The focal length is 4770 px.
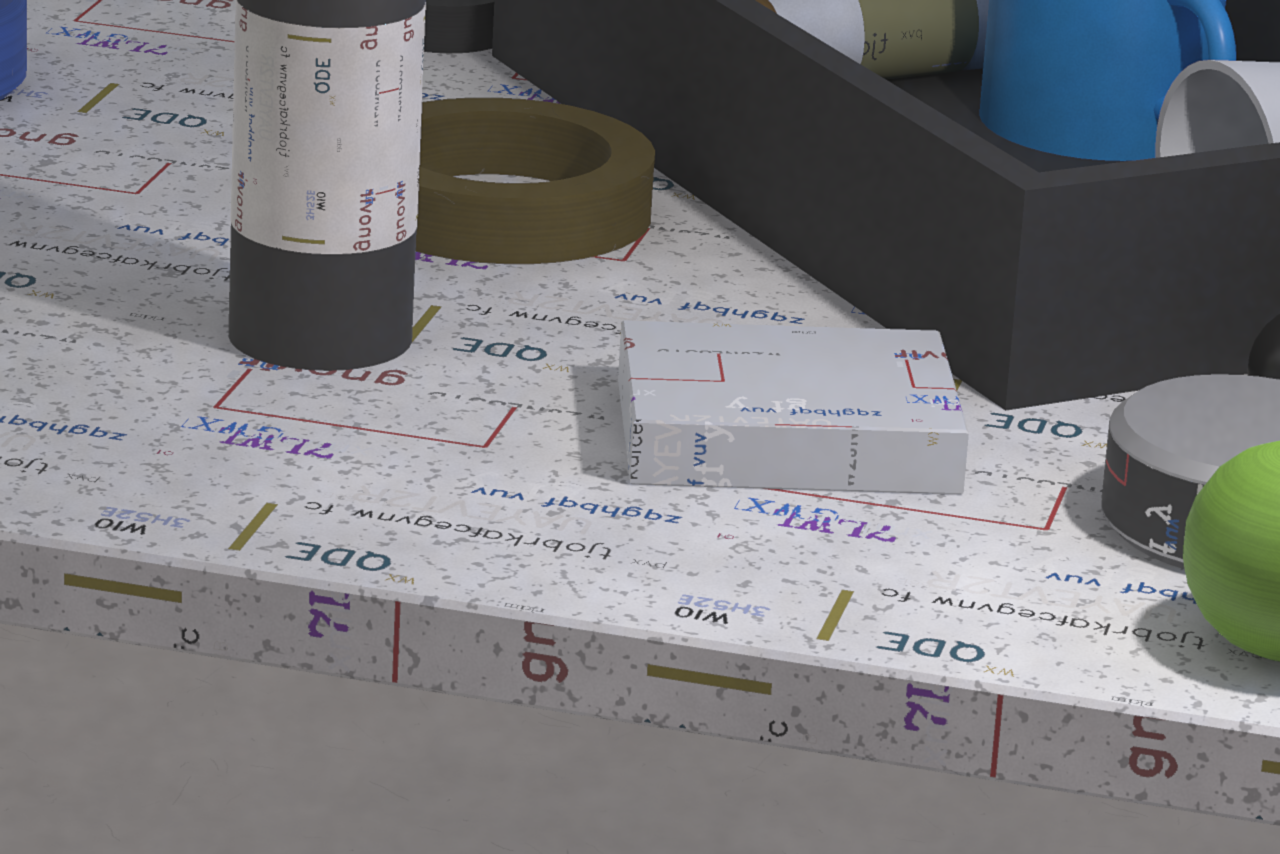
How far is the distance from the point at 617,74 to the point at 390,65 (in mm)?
256

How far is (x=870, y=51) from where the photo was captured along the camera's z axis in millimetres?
1798

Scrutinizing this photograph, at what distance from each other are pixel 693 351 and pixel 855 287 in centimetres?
11.9

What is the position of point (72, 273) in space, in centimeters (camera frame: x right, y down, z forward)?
(-19.0, -5.1, 159.7)

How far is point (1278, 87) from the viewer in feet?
5.306

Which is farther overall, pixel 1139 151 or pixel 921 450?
pixel 1139 151

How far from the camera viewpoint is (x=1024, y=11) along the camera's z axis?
1.747m

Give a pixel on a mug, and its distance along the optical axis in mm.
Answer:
(1092,70), 1741 mm

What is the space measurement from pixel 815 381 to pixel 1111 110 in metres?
0.304

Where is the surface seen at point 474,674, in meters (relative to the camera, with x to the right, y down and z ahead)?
(-0.048, 0.071, 1.376)

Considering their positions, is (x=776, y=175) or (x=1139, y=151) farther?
(x=1139, y=151)

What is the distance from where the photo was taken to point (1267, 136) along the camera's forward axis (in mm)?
1606

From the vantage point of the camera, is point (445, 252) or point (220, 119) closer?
point (445, 252)

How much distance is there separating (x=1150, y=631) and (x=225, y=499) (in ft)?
0.915

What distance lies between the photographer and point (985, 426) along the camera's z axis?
1.516 m

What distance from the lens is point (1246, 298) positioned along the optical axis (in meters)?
1.558

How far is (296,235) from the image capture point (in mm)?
1512

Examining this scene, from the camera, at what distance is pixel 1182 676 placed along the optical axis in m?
1.351
